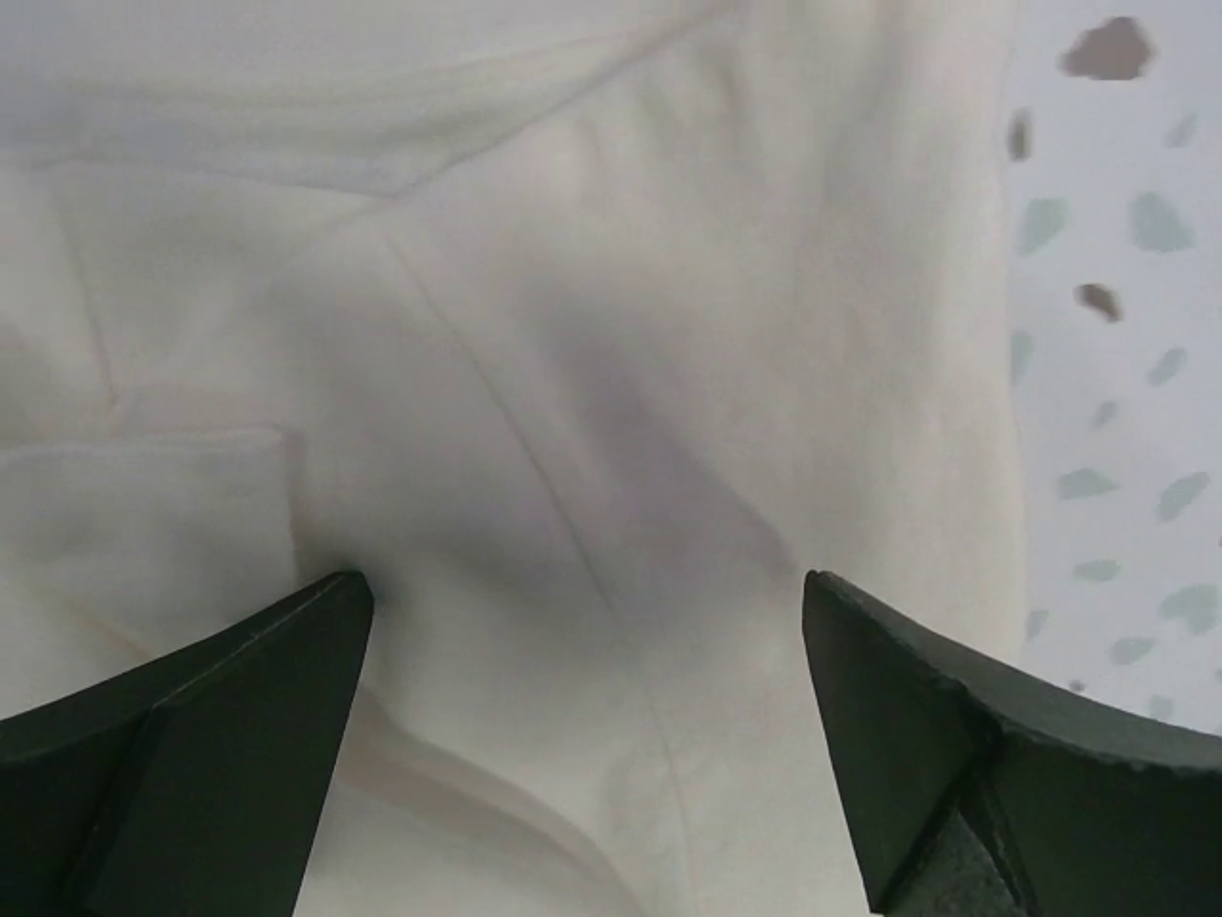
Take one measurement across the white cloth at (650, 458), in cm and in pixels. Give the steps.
True span ≈ 20.5 cm
Edge pixels: (16, 458), (1016, 458)
Apparent span = 1016 − 16 = 1000 px
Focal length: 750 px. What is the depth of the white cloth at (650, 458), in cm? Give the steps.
Distance from the camera = focal length × true span ÷ apparent span = 750 × 20.5 ÷ 1000 = 15.4 cm
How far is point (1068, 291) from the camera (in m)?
0.167
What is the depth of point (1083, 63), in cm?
15.3
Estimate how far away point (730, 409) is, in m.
0.157
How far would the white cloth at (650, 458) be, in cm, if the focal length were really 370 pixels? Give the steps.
Distance from the camera = focal length × true span ÷ apparent span = 370 × 20.5 ÷ 1000 = 7.6 cm
